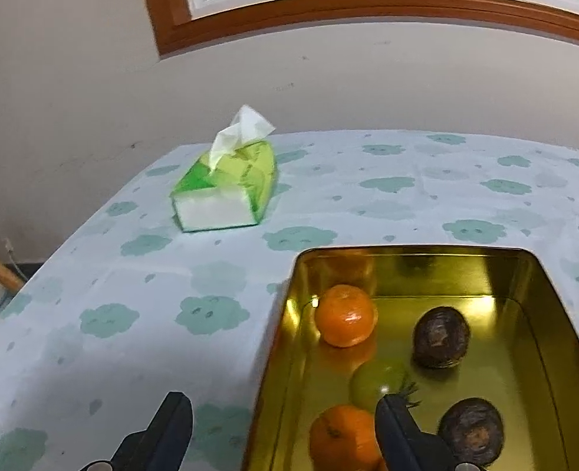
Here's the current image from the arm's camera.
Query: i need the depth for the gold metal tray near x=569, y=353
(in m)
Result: 0.155
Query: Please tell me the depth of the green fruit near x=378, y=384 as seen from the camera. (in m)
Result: 0.176
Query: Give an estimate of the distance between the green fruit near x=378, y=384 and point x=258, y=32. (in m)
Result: 0.829
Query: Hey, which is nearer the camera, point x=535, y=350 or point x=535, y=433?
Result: point x=535, y=433
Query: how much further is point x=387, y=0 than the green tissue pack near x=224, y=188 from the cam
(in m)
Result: 0.273
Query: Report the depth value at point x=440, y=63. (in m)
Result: 0.702
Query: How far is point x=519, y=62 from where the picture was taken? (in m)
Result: 0.636
